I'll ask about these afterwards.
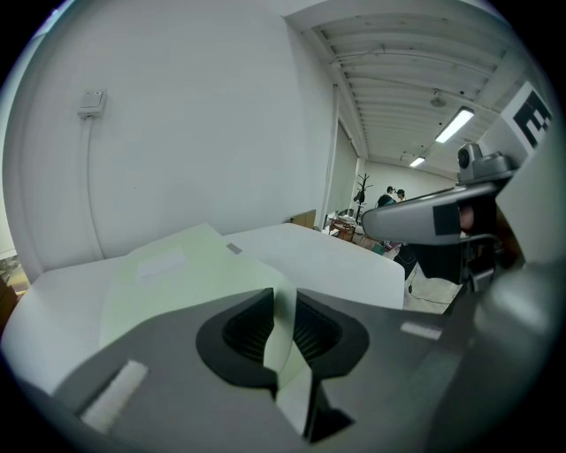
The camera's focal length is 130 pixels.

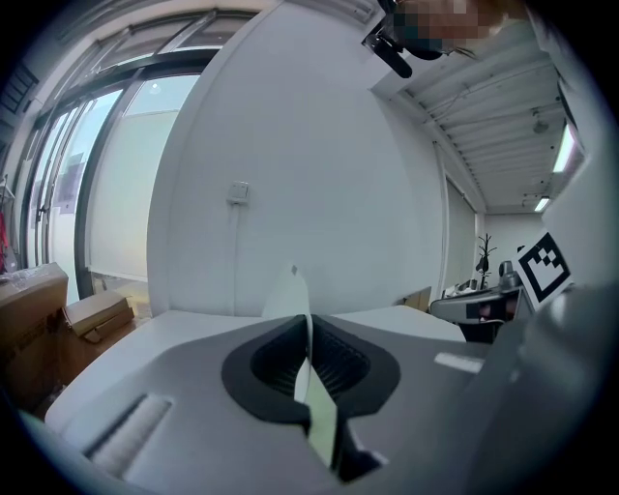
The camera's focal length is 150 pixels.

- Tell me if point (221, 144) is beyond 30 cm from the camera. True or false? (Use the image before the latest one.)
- True
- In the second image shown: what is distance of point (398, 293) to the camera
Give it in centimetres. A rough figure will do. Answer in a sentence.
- It's 90 cm away.
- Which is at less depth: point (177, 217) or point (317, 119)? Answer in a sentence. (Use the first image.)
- It's point (177, 217).
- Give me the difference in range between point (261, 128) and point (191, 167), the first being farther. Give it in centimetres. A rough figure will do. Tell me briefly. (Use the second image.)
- Around 9 cm, I think.
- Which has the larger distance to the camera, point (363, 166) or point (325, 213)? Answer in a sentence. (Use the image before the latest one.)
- Point (363, 166) is farther.
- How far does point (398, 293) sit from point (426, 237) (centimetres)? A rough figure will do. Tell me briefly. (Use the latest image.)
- 57 cm or so.
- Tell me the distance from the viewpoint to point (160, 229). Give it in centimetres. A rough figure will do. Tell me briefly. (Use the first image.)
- 39 cm or so.
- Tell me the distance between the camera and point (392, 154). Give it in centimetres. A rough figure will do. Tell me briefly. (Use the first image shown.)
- Approximately 334 cm.
